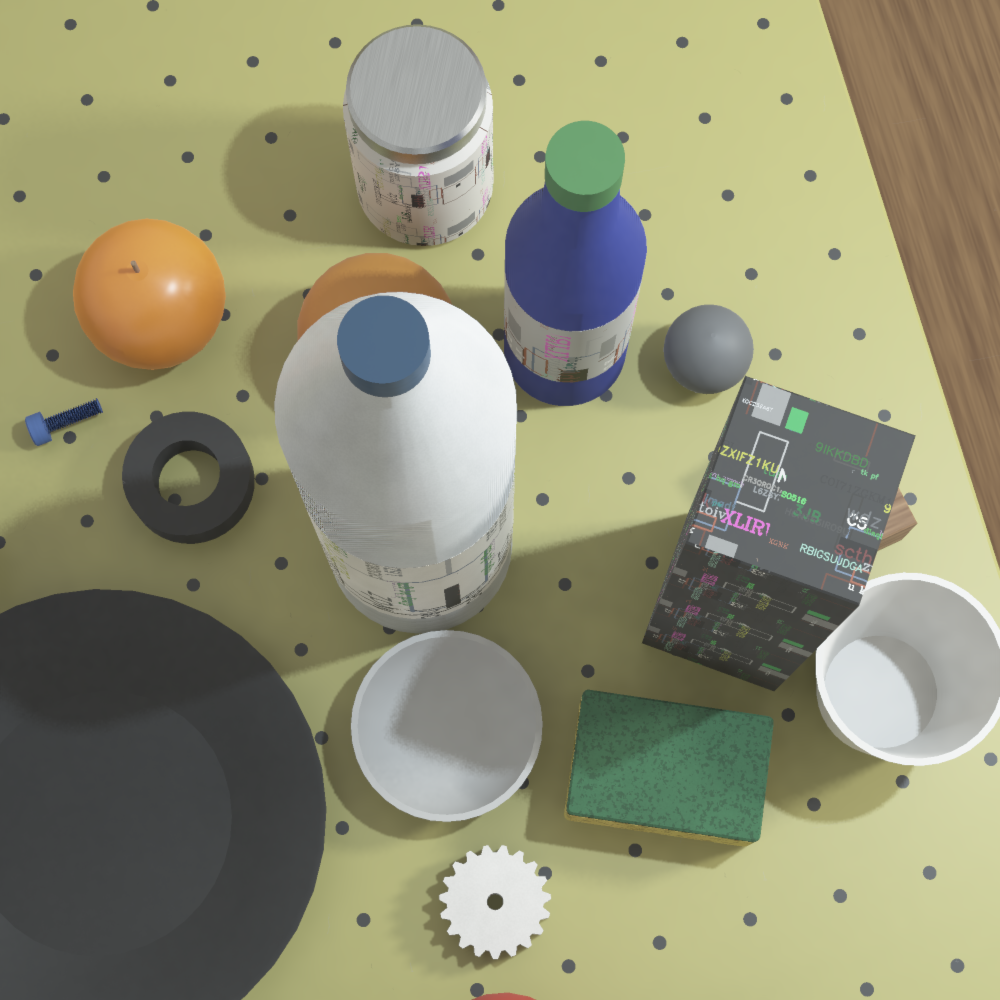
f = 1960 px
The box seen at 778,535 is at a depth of seventy-one centimetres.
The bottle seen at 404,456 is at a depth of sixty-seven centimetres.
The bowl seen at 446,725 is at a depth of ninety-one centimetres.
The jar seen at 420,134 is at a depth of eighty-six centimetres.
